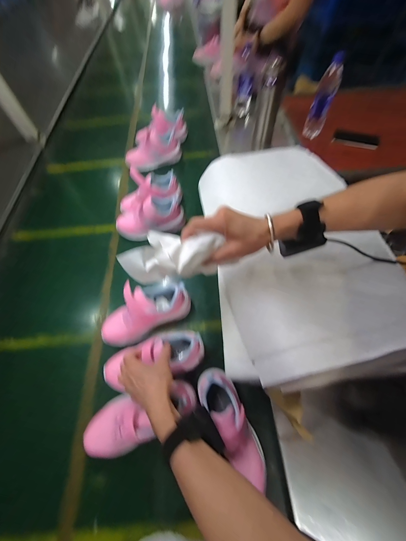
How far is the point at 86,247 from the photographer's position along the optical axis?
73.3 cm

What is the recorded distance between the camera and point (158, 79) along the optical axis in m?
1.506

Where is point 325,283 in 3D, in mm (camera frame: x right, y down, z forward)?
(218, 22, 385)

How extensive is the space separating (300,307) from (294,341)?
6.2cm

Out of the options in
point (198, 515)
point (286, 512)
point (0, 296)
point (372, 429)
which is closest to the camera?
point (198, 515)

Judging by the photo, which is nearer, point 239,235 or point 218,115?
point 239,235

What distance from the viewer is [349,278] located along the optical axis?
0.384 meters

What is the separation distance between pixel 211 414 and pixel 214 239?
12.10 inches

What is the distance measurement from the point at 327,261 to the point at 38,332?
0.718m

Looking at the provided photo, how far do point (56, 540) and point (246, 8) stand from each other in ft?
6.165

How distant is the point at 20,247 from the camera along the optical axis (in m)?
0.646

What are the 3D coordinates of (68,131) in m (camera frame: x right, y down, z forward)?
(-0.621, -0.645, 1.003)

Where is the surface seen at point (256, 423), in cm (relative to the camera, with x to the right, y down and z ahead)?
(10.8, 30.5, 43.3)

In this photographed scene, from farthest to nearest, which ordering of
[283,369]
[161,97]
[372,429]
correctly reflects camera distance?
1. [161,97]
2. [372,429]
3. [283,369]

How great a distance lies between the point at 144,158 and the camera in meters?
0.811

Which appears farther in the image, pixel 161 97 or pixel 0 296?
pixel 161 97

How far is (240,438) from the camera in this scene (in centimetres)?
36.4

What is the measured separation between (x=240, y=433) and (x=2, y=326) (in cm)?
61.1

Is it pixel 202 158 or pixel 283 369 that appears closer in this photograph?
pixel 283 369

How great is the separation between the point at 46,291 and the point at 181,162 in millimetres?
669

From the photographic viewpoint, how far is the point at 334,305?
1.193 ft

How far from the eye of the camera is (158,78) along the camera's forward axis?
1.501 m

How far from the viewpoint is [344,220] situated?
0.303 meters
